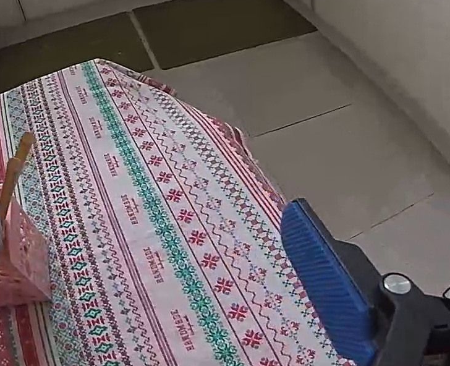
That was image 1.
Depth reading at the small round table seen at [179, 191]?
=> Around 402 mm
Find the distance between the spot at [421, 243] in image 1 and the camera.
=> Around 629 mm
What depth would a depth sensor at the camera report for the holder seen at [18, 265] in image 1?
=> Around 264 mm
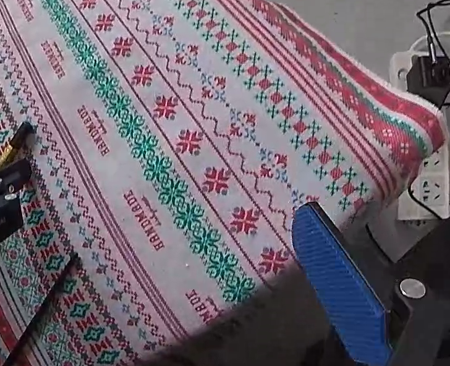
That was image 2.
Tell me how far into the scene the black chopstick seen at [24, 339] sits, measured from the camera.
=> Around 224 mm
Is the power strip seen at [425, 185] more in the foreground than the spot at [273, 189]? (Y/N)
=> N
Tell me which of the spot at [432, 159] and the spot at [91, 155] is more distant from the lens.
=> The spot at [432, 159]
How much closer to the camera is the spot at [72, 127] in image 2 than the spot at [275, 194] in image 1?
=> 173 mm
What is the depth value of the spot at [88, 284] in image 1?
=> Around 334 mm
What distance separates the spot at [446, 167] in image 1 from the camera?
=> Around 725 mm
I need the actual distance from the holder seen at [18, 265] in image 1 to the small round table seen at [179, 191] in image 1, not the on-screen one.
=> Around 186 mm
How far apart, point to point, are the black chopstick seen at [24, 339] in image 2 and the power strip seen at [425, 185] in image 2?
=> Around 431 mm
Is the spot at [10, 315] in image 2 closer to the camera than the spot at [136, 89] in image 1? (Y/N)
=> Y
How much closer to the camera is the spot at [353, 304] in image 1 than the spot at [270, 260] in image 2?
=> 132 mm
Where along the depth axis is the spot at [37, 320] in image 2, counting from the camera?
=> Around 224 mm
